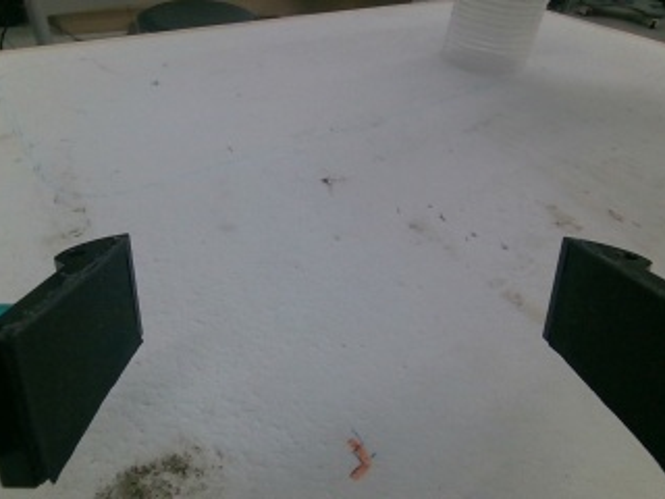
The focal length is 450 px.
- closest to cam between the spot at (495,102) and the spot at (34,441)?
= spot at (34,441)
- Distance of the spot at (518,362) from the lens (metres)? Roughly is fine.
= 0.16
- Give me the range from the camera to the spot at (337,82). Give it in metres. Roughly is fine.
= 0.34
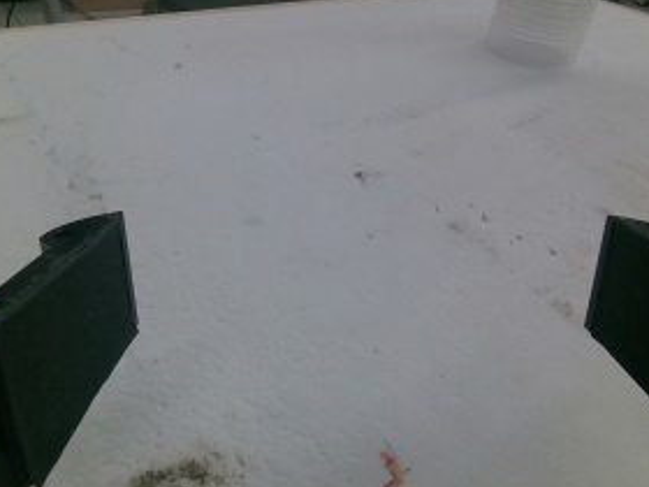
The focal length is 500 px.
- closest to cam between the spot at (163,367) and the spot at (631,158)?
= spot at (163,367)
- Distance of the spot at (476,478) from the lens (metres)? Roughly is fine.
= 0.13
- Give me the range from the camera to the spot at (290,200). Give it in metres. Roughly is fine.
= 0.22
